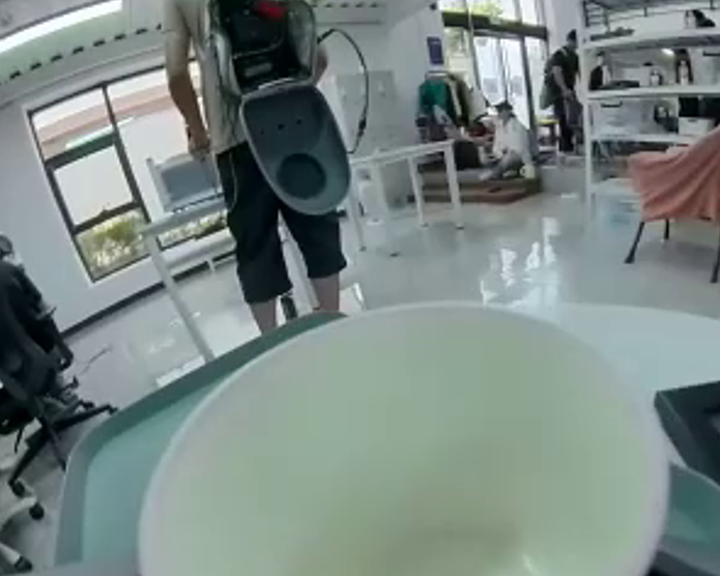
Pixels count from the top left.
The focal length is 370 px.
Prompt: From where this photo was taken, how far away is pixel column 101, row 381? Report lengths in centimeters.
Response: 218.8 centimeters

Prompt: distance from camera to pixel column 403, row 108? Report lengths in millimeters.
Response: 5077 millimeters

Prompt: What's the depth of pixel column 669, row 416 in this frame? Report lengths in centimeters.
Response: 12.6 centimeters

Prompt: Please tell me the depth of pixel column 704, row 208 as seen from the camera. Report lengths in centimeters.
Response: 132.4 centimeters

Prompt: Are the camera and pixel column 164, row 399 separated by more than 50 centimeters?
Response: no

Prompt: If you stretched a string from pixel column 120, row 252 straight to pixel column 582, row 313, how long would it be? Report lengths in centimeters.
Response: 488.2 centimeters

